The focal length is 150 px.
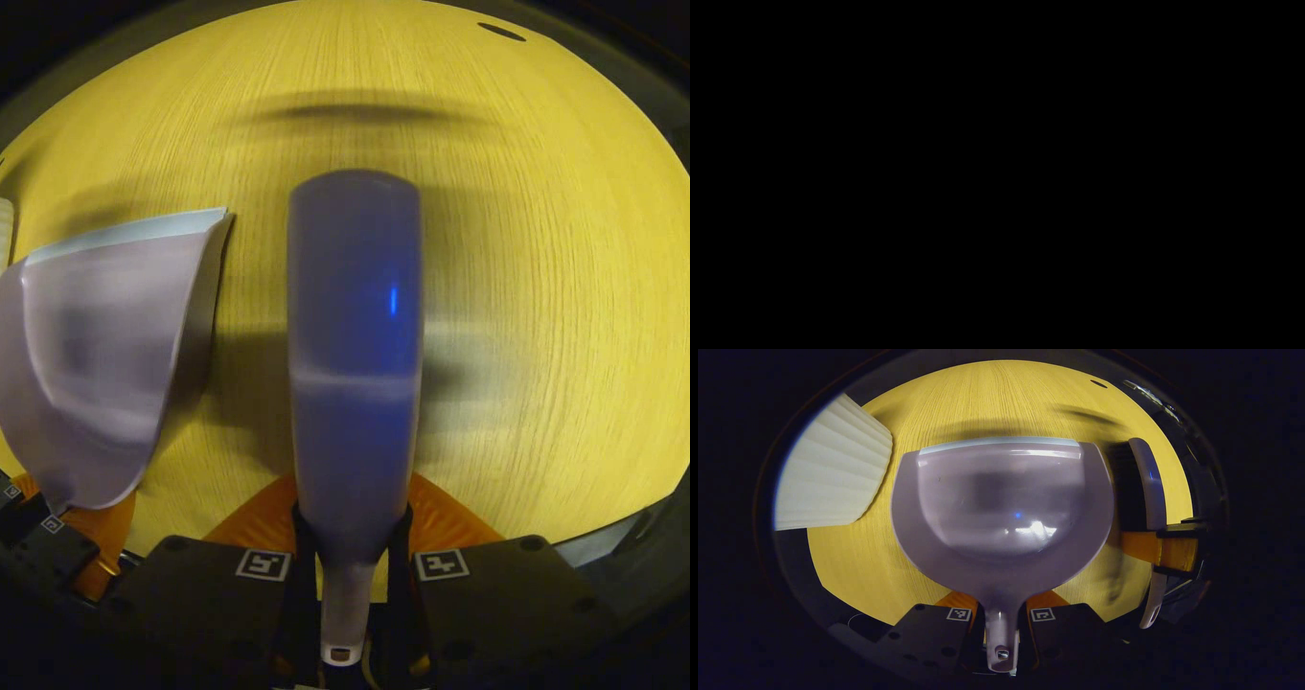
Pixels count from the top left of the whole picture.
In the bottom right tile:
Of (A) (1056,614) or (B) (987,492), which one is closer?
(A) (1056,614)

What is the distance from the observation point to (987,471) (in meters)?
0.14

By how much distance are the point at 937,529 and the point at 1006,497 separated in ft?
0.25

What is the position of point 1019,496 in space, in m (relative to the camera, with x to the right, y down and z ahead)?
(0.018, -0.027, 0.143)

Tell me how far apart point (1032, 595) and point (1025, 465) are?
0.424 feet

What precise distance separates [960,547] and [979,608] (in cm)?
7.4

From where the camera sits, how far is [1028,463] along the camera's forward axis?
5.39 inches

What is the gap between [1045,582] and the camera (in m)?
0.10

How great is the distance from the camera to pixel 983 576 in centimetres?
12.1

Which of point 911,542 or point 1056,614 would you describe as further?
point 911,542

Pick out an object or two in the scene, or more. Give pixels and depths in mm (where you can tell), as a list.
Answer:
- ribbed white garbage bin (833, 477)
- yellow wooden desktop (854, 567)
- dustpan (1002, 506): 144 mm

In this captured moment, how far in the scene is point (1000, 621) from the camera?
86mm

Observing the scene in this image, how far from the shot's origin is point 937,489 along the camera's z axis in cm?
14.5

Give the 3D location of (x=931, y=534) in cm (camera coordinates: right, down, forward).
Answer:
(-7.0, 1.4, 14.1)

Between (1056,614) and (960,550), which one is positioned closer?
(1056,614)

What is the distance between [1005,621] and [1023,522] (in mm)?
99

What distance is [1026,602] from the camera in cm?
8.8

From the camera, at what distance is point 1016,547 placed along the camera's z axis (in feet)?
0.46
